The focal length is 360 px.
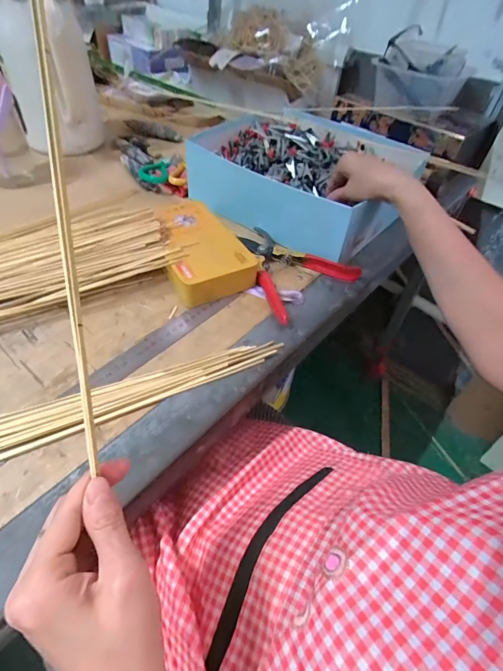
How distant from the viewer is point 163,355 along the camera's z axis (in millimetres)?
407

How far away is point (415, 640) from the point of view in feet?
0.570

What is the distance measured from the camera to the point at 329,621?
198 millimetres

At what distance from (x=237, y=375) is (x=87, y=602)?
0.772 feet

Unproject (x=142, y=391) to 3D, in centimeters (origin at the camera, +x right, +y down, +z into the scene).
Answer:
(-11.0, 5.7, 36.4)

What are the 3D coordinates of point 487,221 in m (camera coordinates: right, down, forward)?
(0.558, -0.270, 0.850)

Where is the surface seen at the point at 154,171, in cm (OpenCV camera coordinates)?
(-18.6, -31.4, 68.8)

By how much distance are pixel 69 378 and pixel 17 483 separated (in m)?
0.109

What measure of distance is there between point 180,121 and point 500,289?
2.650ft

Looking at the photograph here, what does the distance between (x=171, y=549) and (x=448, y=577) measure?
23.7 cm

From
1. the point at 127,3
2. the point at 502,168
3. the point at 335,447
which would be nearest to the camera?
the point at 335,447

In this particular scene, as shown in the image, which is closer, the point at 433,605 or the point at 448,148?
the point at 433,605

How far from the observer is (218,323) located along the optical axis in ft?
1.437

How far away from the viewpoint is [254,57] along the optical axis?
79.9 centimetres

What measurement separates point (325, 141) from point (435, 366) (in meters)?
0.808

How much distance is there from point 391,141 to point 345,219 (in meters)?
0.254

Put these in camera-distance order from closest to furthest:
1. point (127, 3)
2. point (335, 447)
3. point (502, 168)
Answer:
point (335, 447) → point (502, 168) → point (127, 3)

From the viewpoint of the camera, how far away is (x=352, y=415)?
48.03 inches

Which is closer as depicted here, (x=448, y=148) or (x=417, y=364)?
(x=448, y=148)

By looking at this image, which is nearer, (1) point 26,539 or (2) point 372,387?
(1) point 26,539

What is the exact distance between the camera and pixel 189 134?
0.896 meters

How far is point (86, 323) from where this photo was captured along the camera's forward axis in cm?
42.2

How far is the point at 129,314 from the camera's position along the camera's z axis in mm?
437
